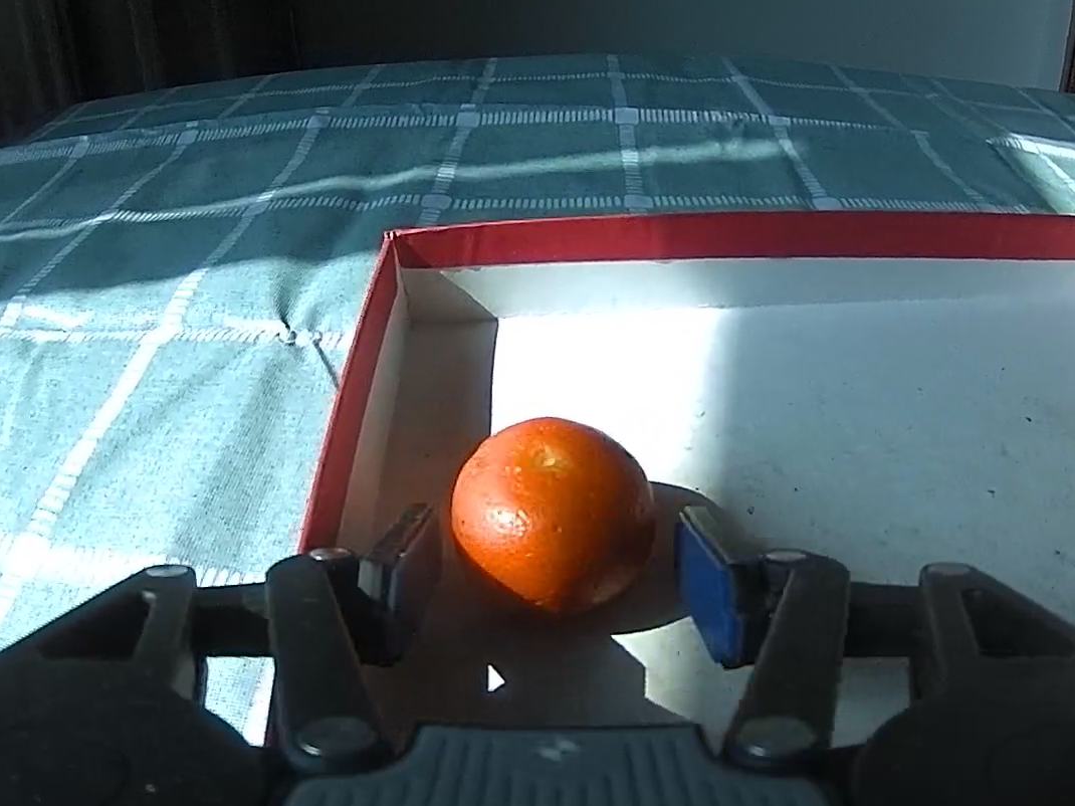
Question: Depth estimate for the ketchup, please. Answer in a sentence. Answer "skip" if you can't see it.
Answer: skip

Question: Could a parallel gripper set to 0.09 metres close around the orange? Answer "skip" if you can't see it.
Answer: Yep.

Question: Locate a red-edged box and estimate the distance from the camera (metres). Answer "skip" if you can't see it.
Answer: 739,229, 0.245 metres

